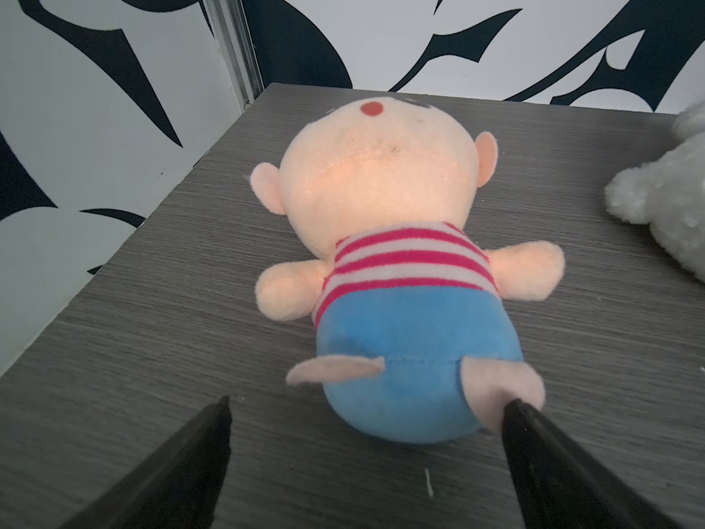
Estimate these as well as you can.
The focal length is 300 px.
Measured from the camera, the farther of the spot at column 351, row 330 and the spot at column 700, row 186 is the spot at column 700, row 186.
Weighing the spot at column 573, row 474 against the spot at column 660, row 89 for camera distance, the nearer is the spot at column 573, row 474.
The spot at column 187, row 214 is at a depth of 0.275 metres.
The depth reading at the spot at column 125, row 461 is 0.147 metres.
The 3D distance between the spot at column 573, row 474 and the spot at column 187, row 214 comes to 0.303 metres.
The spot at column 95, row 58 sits 0.244 metres from the camera.
